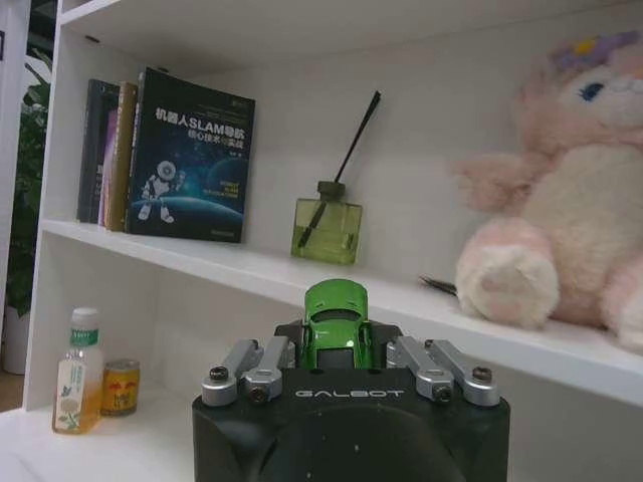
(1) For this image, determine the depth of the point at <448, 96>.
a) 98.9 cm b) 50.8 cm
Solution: b)
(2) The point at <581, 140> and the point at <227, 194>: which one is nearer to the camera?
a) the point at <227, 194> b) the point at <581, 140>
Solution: b)
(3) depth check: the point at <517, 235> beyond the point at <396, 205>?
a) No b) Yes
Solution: a)
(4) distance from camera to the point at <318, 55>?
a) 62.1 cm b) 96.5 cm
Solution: a)
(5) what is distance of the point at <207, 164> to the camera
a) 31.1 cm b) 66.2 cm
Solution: b)
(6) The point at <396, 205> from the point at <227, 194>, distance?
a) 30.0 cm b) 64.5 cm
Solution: a)
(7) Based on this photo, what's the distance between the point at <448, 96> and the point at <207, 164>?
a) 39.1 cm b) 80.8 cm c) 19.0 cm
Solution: a)
